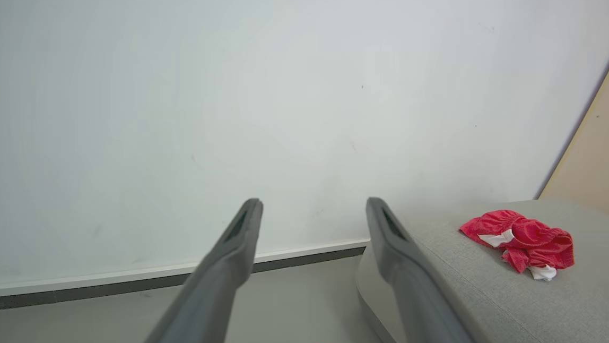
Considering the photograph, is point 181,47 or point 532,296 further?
point 181,47

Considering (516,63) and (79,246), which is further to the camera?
(516,63)

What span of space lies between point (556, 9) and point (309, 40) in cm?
94.0

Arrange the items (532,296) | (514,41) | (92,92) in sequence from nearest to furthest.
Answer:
(532,296) → (92,92) → (514,41)

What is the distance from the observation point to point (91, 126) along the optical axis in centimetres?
49.0

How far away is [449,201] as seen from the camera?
42.84 inches

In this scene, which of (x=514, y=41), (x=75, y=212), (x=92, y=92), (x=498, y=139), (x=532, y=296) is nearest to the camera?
(x=532, y=296)

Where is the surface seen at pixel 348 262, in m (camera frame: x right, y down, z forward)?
(0.162, 0.333, 0.929)

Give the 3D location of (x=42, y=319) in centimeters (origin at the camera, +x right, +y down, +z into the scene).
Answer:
(-59.0, 33.2, 53.5)

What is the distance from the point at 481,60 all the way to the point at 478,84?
0.08 metres

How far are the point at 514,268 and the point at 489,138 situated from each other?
73.4 cm

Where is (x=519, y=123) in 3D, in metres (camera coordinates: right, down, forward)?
(0.905, -0.201, 1.060)

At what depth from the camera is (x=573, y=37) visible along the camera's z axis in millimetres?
961

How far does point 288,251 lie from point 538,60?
1.15m

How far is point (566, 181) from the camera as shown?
121.5 cm

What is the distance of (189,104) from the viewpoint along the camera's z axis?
1.793 ft

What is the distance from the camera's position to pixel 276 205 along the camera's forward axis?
736 mm

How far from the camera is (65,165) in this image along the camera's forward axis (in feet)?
1.62

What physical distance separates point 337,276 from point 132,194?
64.4 cm

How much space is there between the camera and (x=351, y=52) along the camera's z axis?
64.5 cm

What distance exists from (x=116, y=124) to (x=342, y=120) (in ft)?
1.70

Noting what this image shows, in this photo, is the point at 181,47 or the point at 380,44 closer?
the point at 181,47

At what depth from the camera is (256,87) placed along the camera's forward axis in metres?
0.59
